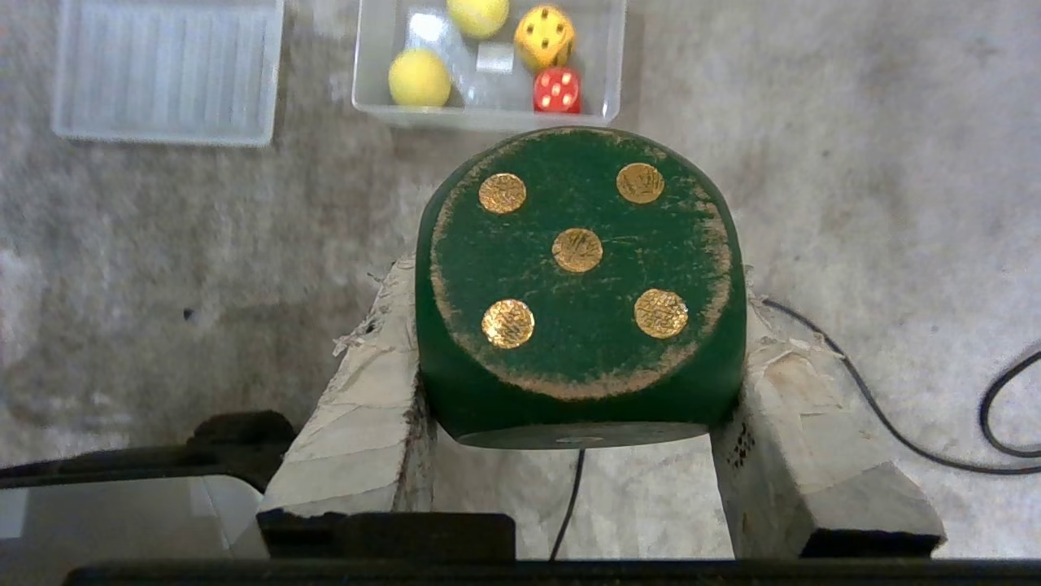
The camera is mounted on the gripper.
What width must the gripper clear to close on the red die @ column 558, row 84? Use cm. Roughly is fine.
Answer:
That'd be about 5 centimeters.
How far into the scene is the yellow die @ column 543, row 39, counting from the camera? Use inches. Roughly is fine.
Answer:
I'd estimate 21 inches.
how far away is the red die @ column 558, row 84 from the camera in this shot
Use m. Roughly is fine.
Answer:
Somewhere near 0.53 meters.
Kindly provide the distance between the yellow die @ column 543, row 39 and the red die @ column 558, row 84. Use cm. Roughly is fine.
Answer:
Approximately 5 centimeters.
